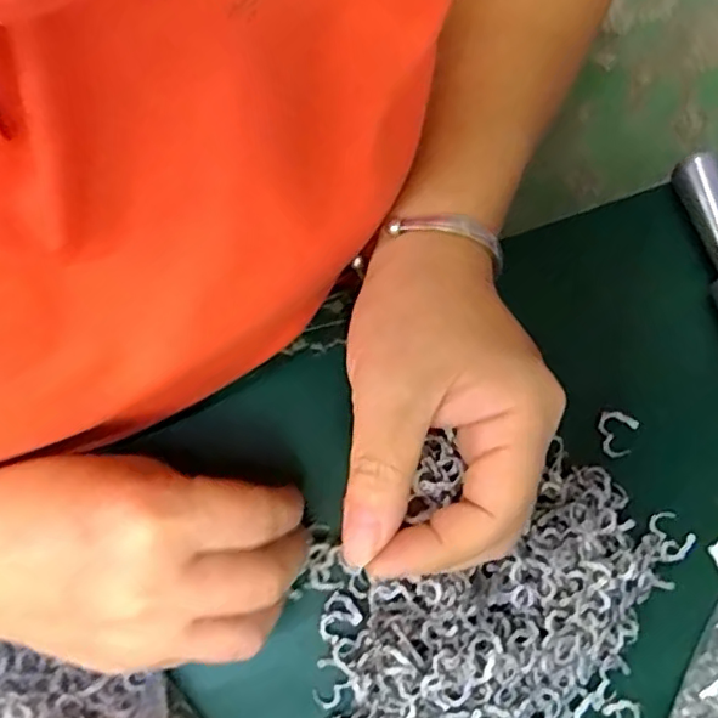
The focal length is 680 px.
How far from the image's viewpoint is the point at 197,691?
278 millimetres

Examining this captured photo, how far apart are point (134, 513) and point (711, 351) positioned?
249 mm

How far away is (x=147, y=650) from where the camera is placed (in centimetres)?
23.0

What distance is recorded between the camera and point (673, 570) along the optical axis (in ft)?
0.90

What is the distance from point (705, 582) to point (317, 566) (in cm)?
16.1

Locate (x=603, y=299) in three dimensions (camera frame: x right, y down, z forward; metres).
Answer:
(0.121, -0.030, 0.329)

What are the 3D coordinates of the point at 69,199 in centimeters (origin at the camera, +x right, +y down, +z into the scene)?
(-7.3, -4.1, 17.8)

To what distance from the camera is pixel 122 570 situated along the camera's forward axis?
21.4 cm

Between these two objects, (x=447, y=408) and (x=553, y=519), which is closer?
(x=447, y=408)

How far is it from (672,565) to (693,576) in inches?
0.42

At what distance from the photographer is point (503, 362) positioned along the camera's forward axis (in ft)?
0.68

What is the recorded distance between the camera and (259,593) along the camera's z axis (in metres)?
0.24

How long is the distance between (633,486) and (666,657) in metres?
0.07

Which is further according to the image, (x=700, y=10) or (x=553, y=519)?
(x=700, y=10)

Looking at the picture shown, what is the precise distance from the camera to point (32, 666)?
0.910 ft

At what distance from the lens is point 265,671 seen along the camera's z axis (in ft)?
0.91

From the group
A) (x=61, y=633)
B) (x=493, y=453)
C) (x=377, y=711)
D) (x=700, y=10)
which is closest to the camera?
(x=493, y=453)

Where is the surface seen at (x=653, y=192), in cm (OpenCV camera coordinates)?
(14.4, -8.1, 32.2)

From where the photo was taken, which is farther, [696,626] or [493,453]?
[696,626]

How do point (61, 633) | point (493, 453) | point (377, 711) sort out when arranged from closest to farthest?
point (493, 453)
point (61, 633)
point (377, 711)

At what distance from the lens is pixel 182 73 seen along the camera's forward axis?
15.6 centimetres

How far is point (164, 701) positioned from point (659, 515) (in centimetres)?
21.2

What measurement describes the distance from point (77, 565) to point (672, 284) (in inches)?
10.72
